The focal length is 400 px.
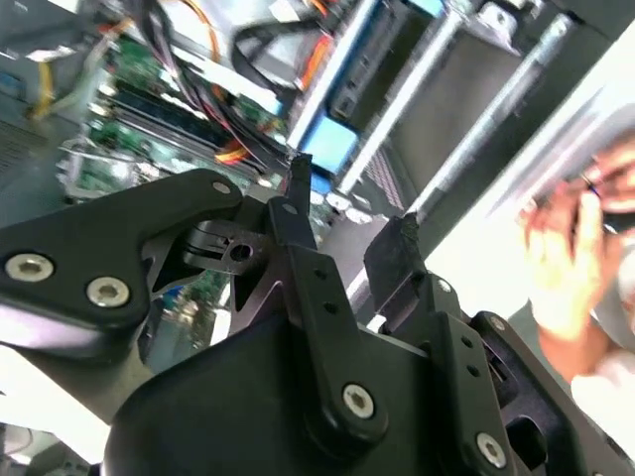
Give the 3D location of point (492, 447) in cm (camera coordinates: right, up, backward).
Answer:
(3.1, -3.7, -6.8)

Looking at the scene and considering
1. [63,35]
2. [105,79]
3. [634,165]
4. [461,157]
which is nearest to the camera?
[461,157]

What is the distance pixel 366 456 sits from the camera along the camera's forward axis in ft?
0.204

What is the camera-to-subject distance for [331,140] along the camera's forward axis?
0.213 metres

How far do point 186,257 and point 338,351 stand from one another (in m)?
0.051

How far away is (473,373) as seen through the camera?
84 mm

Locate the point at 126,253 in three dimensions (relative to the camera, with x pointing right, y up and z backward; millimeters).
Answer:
(-35, -3, -72)

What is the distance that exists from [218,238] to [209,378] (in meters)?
0.047

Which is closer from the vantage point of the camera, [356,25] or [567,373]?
[356,25]

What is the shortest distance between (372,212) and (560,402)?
0.537 ft

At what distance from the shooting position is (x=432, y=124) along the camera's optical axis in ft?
0.971

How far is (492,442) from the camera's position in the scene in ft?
0.225

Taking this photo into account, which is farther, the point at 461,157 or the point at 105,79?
the point at 105,79

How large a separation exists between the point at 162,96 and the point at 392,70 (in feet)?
0.697

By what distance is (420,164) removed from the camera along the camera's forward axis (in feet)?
0.959

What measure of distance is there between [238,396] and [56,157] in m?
0.344

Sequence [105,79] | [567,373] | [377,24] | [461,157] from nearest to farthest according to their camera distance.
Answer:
[377,24] → [461,157] → [105,79] → [567,373]

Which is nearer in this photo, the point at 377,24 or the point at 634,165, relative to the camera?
the point at 377,24

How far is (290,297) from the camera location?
8.3cm

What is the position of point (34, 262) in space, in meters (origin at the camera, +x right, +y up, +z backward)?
(-0.045, -0.004, -0.062)

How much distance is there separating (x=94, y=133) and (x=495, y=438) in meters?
0.382

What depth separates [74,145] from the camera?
0.336 metres

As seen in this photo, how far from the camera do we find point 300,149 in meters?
0.224
